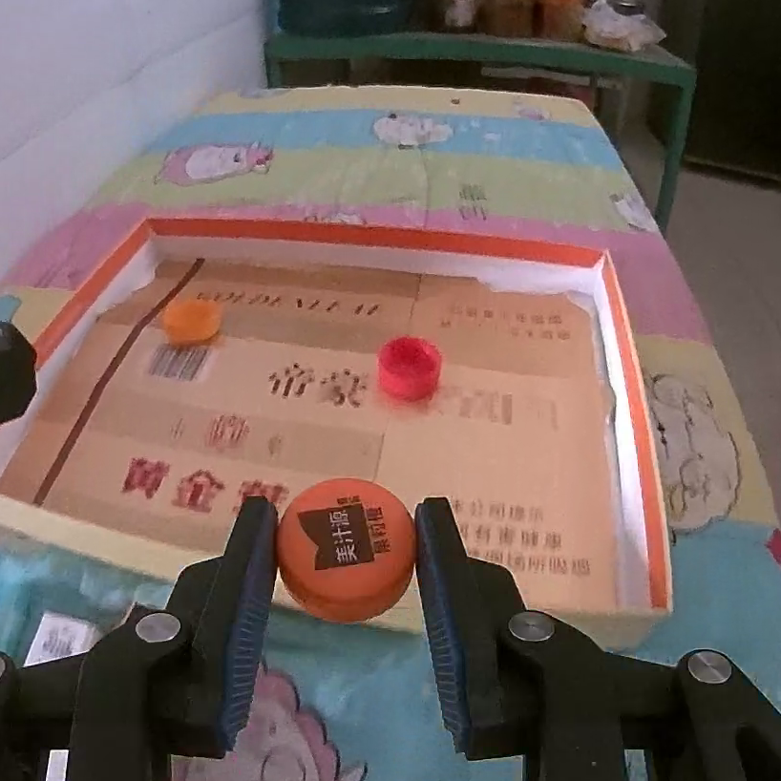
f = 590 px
line length the red cap at (411, 368) to the small orange cap at (192, 320) (cm): 12
the red cap at (411, 368) est. width (cm): 3
the small orange cap at (192, 320) distance from lens (cm): 31
depth of the red cap at (411, 368) (cm): 28
